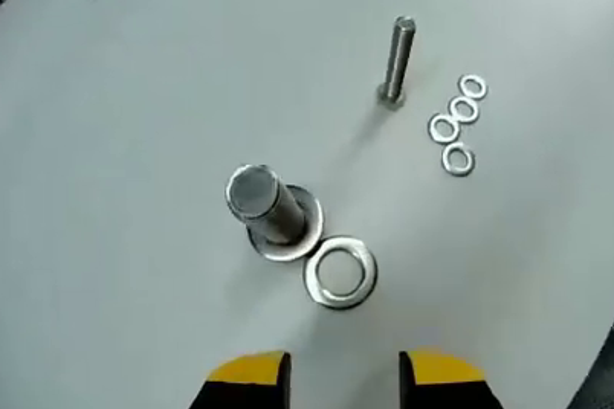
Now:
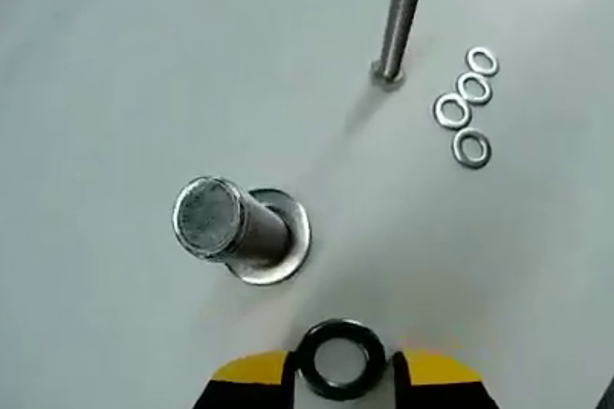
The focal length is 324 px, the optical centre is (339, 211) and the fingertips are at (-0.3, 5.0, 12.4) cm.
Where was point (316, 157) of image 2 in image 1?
[330, 162]
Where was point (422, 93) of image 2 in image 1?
[419, 113]
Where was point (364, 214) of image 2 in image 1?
[367, 210]
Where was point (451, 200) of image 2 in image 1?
[442, 206]
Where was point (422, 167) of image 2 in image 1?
[417, 175]
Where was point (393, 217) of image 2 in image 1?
[391, 214]
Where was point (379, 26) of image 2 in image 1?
[384, 56]
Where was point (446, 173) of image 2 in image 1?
[438, 181]
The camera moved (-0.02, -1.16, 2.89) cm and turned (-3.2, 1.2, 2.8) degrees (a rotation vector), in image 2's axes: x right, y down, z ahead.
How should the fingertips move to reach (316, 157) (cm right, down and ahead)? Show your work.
In image 1: (330, 162)
Lens distortion: small
With the camera's turn undone = (330, 162) rotated by (3.2, -1.2, -2.8) degrees = (320, 144)
Shift in y = 144 - 157 = -13 px
Pixels from centre = 144 - 211 = -67 px
Depth = (focal length × move down - pixels from centre × move ahead) / shift = (324 × (-1.16) - (-67) × 2.89) / (-13) = (-375.84 - (-193.63)) / (-13) = -182.21 / (-13) = 14.0 cm
Right of the camera = (x - centre x) × depth / focal length = (316 - 339) × 14.0 / 324 = -1.0 cm
Down from the camera = (y - centre y) × depth / focal length = (157 - 211) × 14.0 / 324 = -2.3 cm
From the fingertips = (right, down, depth) - fingertips = (-1.0, -2.3, 14.0) - (-0.3, 5.0, 12.4) = (-0.7, -7.3, 1.6) cm
Between the fingers? no
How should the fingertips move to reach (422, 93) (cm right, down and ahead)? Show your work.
In image 1: (419, 113)
Lens distortion: small
With the camera's turn undone = (419, 113) rotated by (3.2, -1.2, -2.8) degrees = (408, 90)
Shift in x = 408 - 422 = -14 px
Pixels from centre = 408 - 339 = 69 px
Depth = (focal length × move right - pixels from centre × move ahead) / shift = (324 × (-0.02) - 69 × 2.89) / (-14) = (-6.48 - 199.41) / (-14) = -205.89 / (-14) = 14.7 cm
Right of the camera ≈ 4.0 cm
Down from the camera ≈ -5.7 cm
From the fingertips = (right, down, depth) - fingertips = (4.0, -5.7, 14.7) - (-0.3, 5.0, 12.4) = (4.3, -10.7, 2.3) cm
Between the fingers? no
